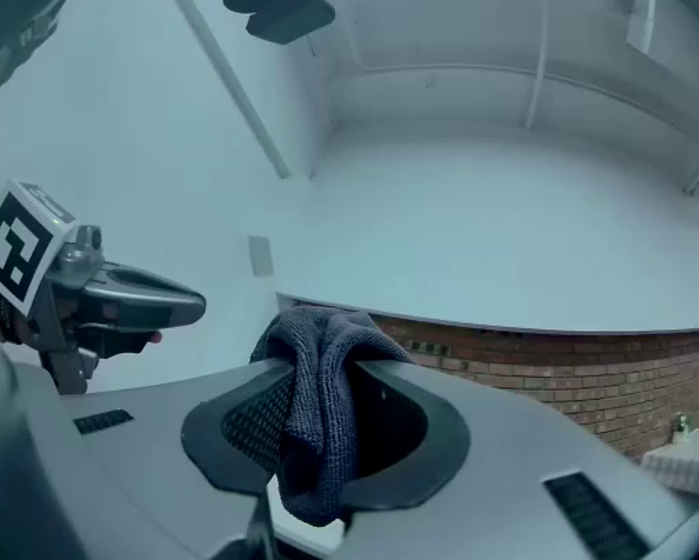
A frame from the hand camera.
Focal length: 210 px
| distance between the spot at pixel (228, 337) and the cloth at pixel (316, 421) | 104 centimetres |
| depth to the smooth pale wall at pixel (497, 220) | 101 centimetres |
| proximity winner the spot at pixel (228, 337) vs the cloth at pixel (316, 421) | the cloth at pixel (316, 421) |
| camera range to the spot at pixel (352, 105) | 156 centimetres |
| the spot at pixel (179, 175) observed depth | 63 centimetres |
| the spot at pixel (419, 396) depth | 7 centimetres |
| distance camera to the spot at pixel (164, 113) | 49 centimetres |
